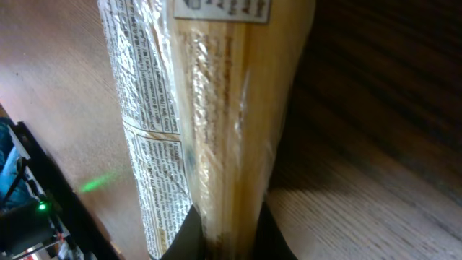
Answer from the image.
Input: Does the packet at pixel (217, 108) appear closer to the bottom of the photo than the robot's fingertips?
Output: No.
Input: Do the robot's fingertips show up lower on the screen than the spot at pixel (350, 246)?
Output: No.
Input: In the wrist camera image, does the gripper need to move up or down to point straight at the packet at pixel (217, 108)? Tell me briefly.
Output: Up, toward the packet at pixel (217, 108).
